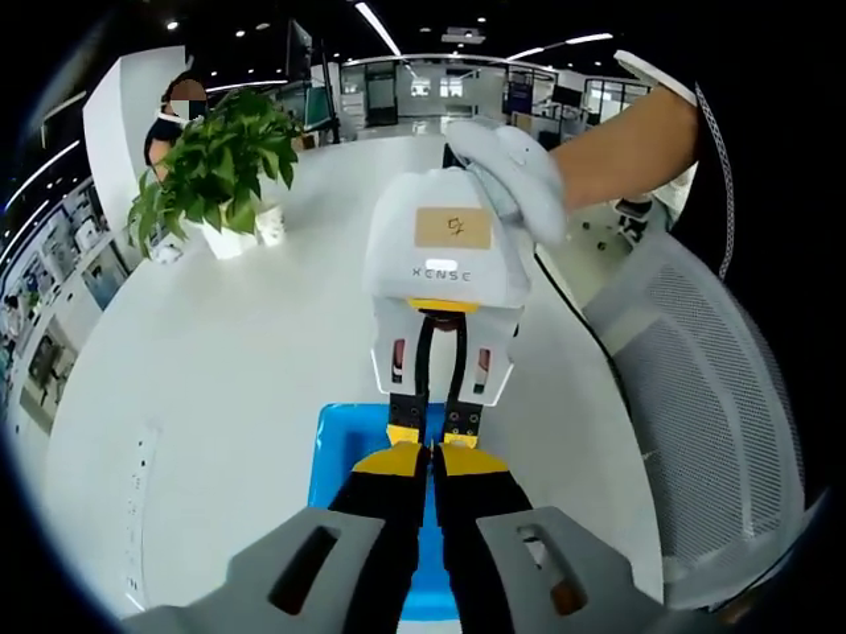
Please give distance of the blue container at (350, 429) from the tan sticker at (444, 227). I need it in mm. 206
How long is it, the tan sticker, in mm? 26
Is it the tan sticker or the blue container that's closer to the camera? tan sticker
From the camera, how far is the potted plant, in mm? 281
